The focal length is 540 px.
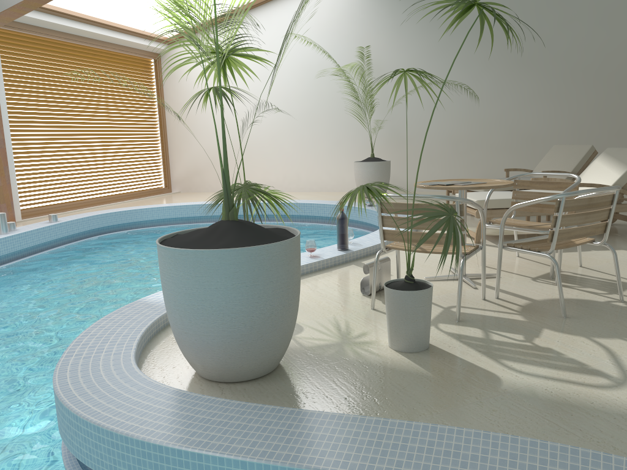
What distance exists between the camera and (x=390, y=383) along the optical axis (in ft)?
7.84

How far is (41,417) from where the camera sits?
274cm

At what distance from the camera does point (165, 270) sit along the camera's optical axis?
2350 mm

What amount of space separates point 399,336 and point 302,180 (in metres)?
8.66

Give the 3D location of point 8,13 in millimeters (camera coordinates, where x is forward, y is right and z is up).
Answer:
(6896, -3876, 2819)

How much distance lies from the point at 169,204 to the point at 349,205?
274 inches

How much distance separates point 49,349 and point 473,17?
882cm

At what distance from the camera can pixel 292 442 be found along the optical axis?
1.81m

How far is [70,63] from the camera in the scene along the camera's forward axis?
9.69 meters

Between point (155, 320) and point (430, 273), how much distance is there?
215cm

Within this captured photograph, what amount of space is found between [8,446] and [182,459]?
119 centimetres

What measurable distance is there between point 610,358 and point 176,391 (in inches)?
78.4

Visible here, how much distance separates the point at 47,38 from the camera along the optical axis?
9.20 metres

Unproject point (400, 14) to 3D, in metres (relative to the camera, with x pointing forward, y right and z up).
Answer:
(9.99, 1.59, 4.06)

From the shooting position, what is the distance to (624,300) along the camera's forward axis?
342 centimetres

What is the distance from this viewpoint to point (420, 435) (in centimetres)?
182

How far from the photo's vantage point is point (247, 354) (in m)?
2.35

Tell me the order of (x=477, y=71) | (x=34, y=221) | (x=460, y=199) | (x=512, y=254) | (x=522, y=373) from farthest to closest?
(x=477, y=71), (x=34, y=221), (x=512, y=254), (x=460, y=199), (x=522, y=373)

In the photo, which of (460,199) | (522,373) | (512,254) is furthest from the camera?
(512,254)

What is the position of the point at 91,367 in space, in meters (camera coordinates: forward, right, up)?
(2.48, -1.02, -0.61)

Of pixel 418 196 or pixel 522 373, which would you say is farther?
pixel 418 196

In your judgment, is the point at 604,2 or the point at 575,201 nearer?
the point at 575,201

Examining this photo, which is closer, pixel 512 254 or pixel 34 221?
pixel 512 254
